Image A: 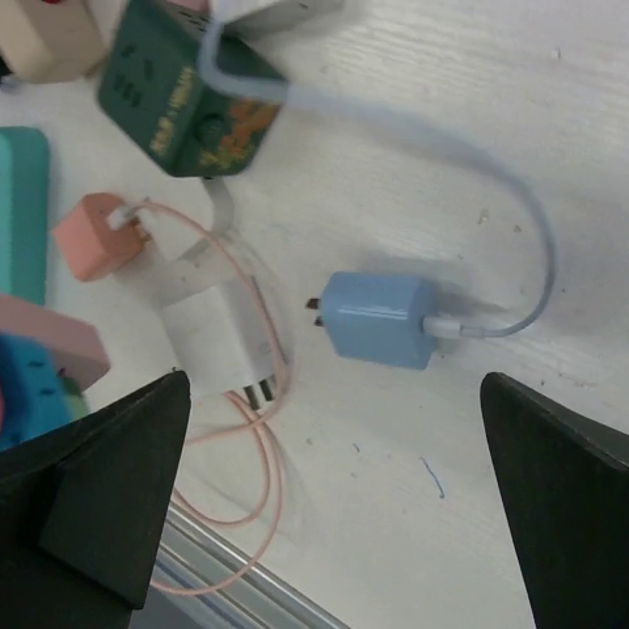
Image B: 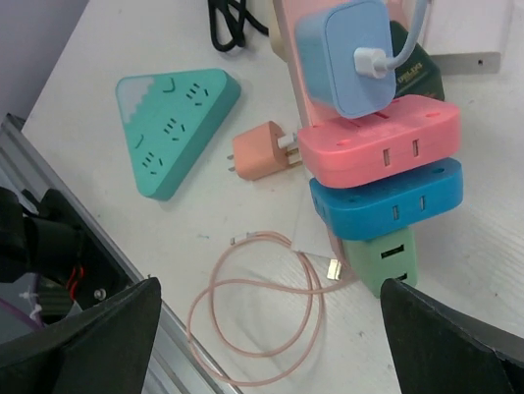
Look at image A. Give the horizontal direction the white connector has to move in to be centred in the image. Right.
